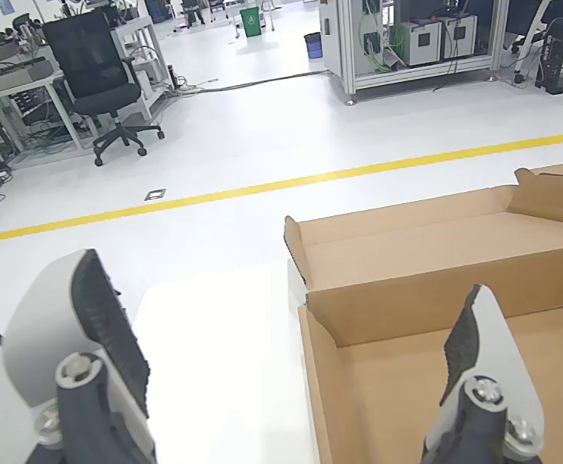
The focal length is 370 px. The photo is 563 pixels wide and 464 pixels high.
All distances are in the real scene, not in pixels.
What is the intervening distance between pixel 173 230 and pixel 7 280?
950mm

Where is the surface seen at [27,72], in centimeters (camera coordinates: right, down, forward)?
(-219.5, -138.4, 316.3)

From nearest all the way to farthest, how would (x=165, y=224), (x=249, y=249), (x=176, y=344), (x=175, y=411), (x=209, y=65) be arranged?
(x=175, y=411), (x=176, y=344), (x=249, y=249), (x=165, y=224), (x=209, y=65)

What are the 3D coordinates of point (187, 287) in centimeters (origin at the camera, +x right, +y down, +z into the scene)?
(-12.5, 7.4, 48.0)

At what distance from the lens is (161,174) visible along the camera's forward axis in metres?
2.63

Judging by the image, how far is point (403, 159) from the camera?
2168 mm

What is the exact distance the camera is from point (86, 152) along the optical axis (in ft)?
11.01

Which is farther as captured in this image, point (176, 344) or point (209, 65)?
point (209, 65)

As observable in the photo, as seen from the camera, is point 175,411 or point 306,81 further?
point 306,81

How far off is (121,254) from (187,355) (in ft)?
5.52

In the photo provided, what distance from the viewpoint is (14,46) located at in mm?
3624

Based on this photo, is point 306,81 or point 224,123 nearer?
point 224,123

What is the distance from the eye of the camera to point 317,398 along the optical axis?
240 mm

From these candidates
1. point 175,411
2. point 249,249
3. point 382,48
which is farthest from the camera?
point 382,48

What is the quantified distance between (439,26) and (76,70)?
2854 mm

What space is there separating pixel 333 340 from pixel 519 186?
1.181 feet

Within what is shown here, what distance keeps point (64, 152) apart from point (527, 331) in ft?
13.11

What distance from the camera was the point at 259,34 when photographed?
555.3 centimetres

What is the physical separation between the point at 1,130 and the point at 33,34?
1.00 metres

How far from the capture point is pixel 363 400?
0.988 ft

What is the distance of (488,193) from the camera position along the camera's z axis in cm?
55.0

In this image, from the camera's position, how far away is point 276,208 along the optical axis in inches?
77.63

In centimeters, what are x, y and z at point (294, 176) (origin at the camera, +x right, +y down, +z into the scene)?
(8.1, -33.5, 224.3)
